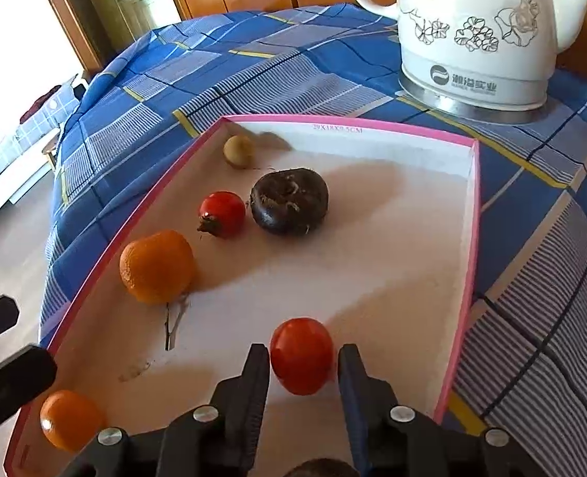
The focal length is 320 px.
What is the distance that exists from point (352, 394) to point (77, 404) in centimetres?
13.4

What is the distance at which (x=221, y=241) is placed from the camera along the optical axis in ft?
0.62

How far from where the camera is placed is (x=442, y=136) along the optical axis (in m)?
0.17

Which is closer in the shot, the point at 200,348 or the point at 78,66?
the point at 200,348

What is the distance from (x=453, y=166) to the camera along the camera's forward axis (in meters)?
0.18

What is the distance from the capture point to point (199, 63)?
0.46 m

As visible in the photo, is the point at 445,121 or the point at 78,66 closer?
the point at 445,121

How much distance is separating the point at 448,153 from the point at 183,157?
0.575ft

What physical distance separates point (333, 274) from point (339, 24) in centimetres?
47.3

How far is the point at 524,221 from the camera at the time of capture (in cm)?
15.1

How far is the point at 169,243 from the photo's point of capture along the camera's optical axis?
15.6 cm

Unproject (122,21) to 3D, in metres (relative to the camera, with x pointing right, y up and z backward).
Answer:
(-2.078, 2.710, -2.822)

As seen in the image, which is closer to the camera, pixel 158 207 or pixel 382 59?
pixel 158 207

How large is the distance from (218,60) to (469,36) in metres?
0.39

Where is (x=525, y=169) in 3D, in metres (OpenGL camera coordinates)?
(0.158, 0.052, -0.174)

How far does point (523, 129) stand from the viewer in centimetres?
20.1

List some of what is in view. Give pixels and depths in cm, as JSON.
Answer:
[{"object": "red tomato", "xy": [302, 355], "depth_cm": 11.5}, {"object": "white kettle", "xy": [471, 19], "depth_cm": 16.2}, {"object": "pink-rimmed tray", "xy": [468, 237], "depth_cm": 13.1}, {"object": "small red fruit", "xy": [221, 213], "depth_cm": 17.8}]

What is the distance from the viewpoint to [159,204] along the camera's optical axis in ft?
0.66
